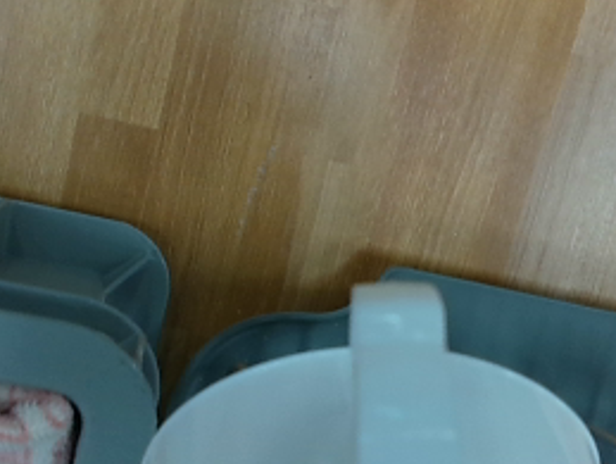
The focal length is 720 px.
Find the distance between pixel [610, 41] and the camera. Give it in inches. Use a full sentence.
Pixel [610, 41] has a depth from the camera of 11.3 in.
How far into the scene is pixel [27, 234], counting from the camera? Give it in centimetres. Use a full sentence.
From where the picture was taken, pixel [27, 234] is about 25.4 cm away.
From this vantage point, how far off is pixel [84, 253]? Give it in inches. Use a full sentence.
Pixel [84, 253] is at a depth of 10.2 in.
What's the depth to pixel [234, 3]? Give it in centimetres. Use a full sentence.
In this image, the depth of pixel [234, 3] is roughly 26.2 cm.
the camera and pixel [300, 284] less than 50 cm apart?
yep
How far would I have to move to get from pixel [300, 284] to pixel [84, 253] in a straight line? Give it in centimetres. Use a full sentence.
The vector from pixel [300, 284] to pixel [84, 253] has a length of 8.2 cm.
